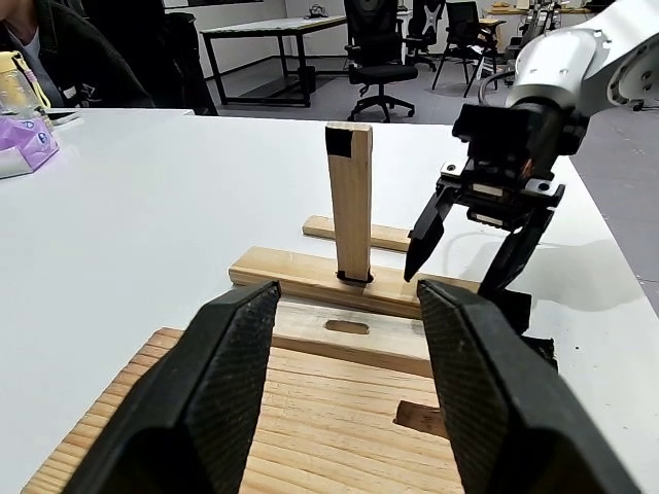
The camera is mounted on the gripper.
What's nearer the camera in this picture, point (255, 209) or point (578, 46)?

Point (578, 46).

Depth comparison between point (466, 243) and point (619, 391): which is farther?

Point (466, 243).

Please give distance of point (578, 46) from point (419, 387). Report lengths in centimeters.

25.1 cm.

I need to know if point (70, 346) is closer than 46 cm to the camera.

Yes.

need distance point (619, 391) to point (135, 208)
Report lengths in centimeters.

51.2 cm.

